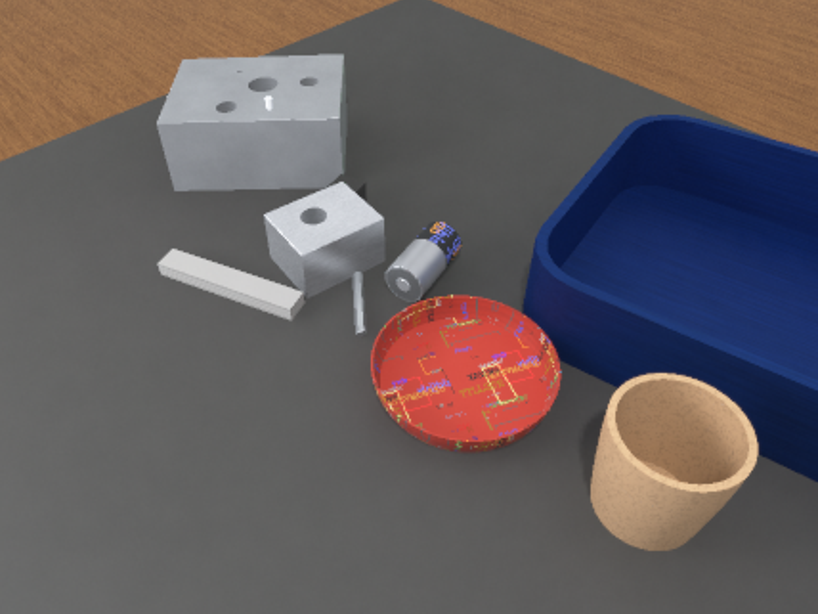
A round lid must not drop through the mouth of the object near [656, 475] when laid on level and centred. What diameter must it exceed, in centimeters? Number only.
6.3
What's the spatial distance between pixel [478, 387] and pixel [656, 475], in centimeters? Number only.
14.5
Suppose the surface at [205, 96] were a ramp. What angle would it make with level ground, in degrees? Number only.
0
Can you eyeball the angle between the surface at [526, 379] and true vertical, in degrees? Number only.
90
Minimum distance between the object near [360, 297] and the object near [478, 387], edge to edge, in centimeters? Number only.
1.9
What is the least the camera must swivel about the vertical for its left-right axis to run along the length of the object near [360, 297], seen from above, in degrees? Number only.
85
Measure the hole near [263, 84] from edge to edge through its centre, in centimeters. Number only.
2.7
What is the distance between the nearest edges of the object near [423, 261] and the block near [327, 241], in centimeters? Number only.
1.9
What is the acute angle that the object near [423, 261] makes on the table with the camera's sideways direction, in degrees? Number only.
59
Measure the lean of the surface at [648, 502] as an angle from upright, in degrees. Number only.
3
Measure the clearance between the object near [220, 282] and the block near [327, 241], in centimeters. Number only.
0.5
